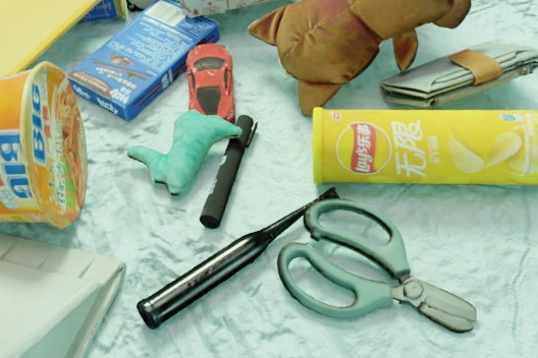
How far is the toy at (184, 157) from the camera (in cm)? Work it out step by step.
Endpoints: (218, 115), (155, 182)
True span ≈ 8.8 cm
Span in the image = √((218 - 155)² + (182 - 115)²) = 92 px
Focal length ≈ 930 px
Depth = focal length · true span / span in the image = 930 · 8.8 / 92 = 89.0 cm
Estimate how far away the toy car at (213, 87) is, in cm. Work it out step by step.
Endpoints: (207, 43), (212, 114)
True span ≈ 7.4 cm
Span in the image = √((212 - 207)² + (114 - 43)²) = 71 px
Depth = focal length · true span / span in the image = 930 · 7.4 / 71 = 96.9 cm
